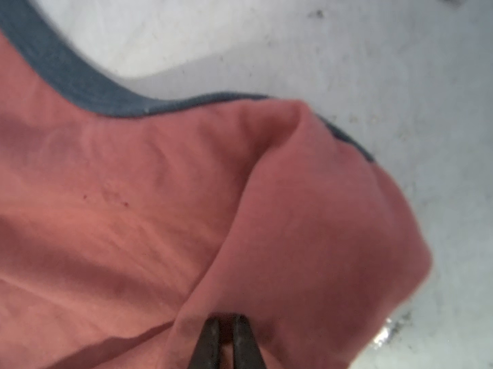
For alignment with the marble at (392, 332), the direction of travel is right.
